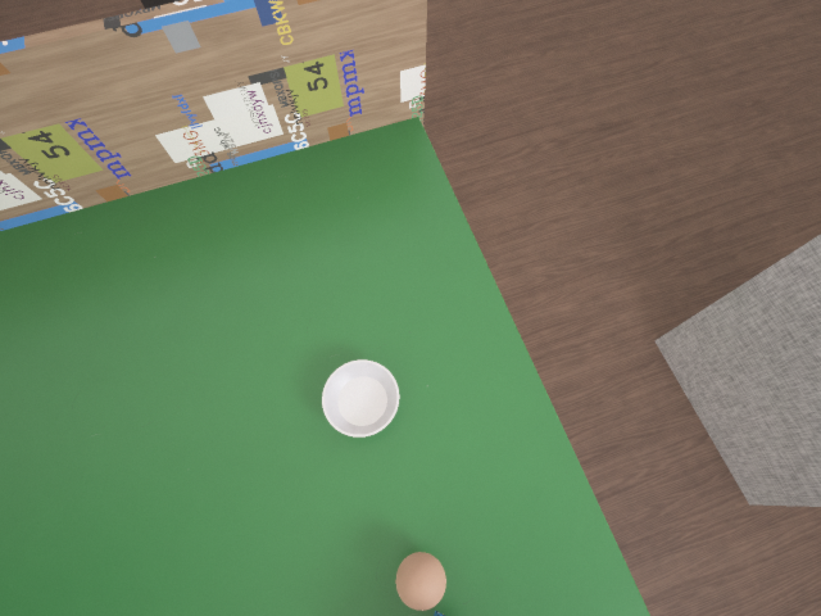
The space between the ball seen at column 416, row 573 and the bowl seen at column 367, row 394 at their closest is 14.2 cm.
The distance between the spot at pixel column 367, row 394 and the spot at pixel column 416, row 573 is 21.9 cm.
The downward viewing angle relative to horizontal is 68 deg.
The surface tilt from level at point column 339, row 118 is 90 deg.
